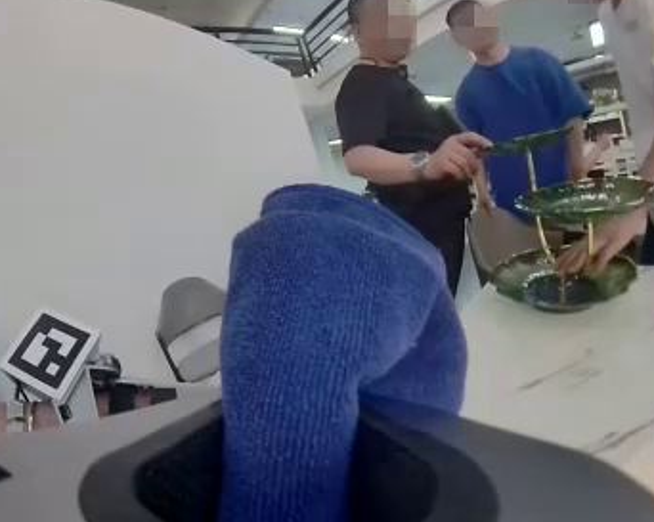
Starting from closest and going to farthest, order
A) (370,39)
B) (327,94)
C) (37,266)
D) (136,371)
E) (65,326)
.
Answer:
(65,326)
(370,39)
(37,266)
(136,371)
(327,94)

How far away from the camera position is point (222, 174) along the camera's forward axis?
5.359 feet

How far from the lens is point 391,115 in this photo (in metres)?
0.78

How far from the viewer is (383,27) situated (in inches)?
27.51

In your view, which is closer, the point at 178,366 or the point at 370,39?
the point at 370,39

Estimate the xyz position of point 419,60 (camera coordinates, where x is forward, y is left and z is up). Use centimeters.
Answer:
(325.1, -127.4, 257.9)

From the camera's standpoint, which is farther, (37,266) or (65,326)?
(37,266)

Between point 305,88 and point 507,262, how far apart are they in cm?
449.1

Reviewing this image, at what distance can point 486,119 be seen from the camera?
3.396 ft

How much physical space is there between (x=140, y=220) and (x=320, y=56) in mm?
4322

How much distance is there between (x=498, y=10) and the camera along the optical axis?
204.7 cm

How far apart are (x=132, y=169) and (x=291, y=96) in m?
1.29

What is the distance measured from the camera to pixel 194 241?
1525 mm

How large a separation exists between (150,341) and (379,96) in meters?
1.56

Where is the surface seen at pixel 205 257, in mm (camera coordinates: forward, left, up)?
(1570, 699, 18)

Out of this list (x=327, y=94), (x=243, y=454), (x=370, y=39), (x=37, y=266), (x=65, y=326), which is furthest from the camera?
(x=327, y=94)

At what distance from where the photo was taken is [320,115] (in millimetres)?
4762

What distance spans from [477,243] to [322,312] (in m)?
1.14

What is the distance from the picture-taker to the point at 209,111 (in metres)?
1.56

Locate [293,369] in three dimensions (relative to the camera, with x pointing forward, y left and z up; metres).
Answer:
(0.079, 0.009, -0.031)

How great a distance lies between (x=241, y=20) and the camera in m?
4.62

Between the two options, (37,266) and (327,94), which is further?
(327,94)

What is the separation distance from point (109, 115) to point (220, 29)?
298.6cm
